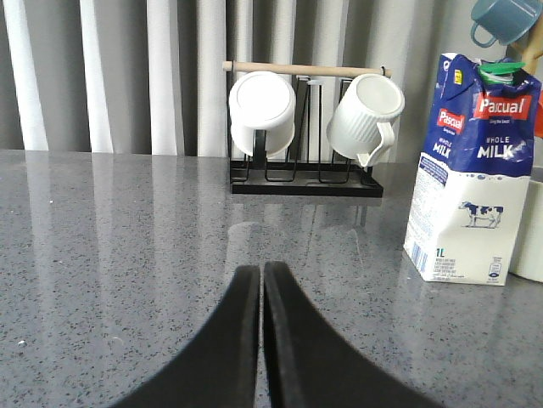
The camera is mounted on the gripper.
Compare the spot at pixel (59, 388) with the spot at pixel (153, 218): which one is closer to the camera? Reply in plain English.
Looks like the spot at pixel (59, 388).
I'd like to know the distance between the spot at pixel (106, 155) and the spot at pixel (153, 218). Reply in plain English.
11.8 inches or so.
i need the depth for the spot at pixel (118, 121)
Reply in plain English.
29.4 inches, roughly.
The spot at pixel (106, 155): less than 50 inches from camera? Yes or no?
yes
Check if the spot at pixel (472, 205) is closer to camera than the spot at pixel (188, 134). Yes or no?
yes
